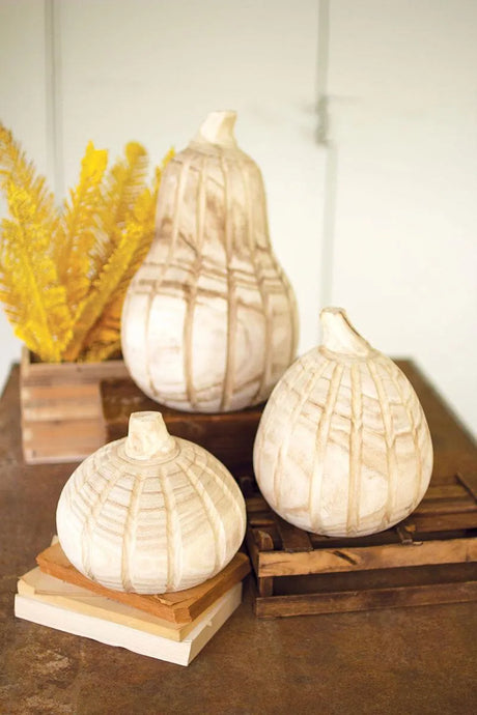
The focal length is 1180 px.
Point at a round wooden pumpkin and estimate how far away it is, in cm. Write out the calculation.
Location: (343, 438)
Edges: (341, 310), (345, 536)
Span in pixels = √((345 − 341)² + (536 − 310)²) = 226 px
Physical span ≈ 20.9 cm
Depth = focal length × physical span ÷ span in pixels = 1180 × 20.9 ÷ 226 = 109.1 cm
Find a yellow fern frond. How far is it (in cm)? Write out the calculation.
Location: (139, 253)
Edges: (93, 359), (172, 149)
Span in pixels = √((172 − 93)² + (359 − 149)²) = 224 px
Physical span ≈ 26.4 cm
Depth = focal length × physical span ÷ span in pixels = 1180 × 26.4 ÷ 224 = 139.1 cm
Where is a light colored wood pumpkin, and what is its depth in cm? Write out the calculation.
Location: (211, 284)
Edges: (206, 410), (217, 112)
Span in pixels = √((217 − 206)² + (410 − 112)²) = 298 px
Physical span ≈ 30.7 cm
Depth = focal length × physical span ÷ span in pixels = 1180 × 30.7 ÷ 298 = 121.6 cm
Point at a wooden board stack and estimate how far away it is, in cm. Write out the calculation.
Location: (129, 611)
Edges: (17, 597), (228, 616)
Span in pixels = √((228 − 17)² + (616 − 597)²) = 212 px
Physical span ≈ 19.5 cm
Depth = focal length × physical span ÷ span in pixels = 1180 × 19.5 ÷ 212 = 108.5 cm
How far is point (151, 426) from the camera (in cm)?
106.1
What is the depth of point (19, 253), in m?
1.31
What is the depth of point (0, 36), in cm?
183.6
